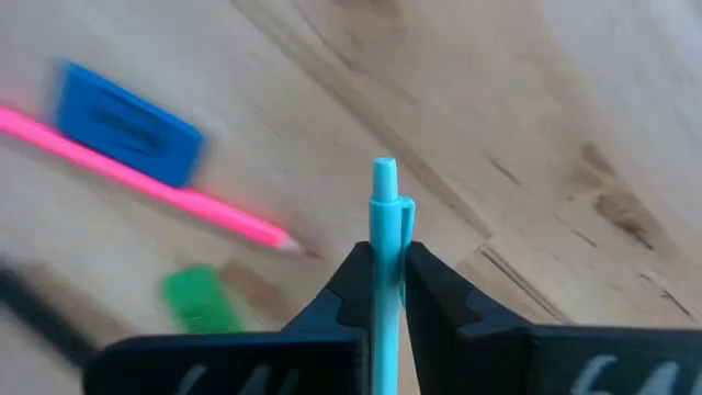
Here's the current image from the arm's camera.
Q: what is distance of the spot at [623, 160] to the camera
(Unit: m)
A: ~0.121 m
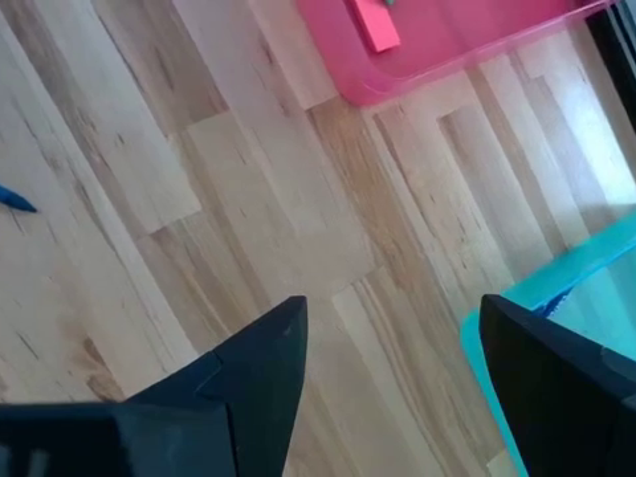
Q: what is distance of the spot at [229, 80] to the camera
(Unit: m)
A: ~0.285 m
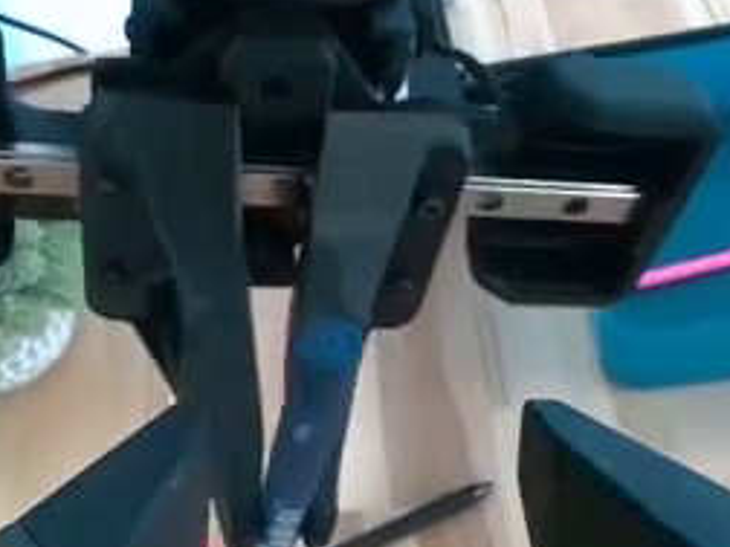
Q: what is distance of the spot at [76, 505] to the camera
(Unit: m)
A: ~0.075 m
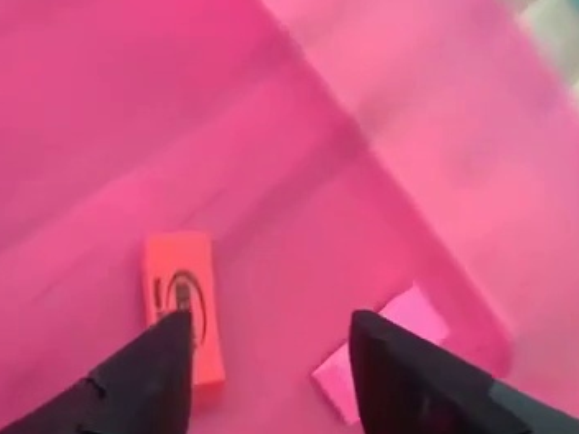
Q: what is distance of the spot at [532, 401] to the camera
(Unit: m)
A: ~0.072 m
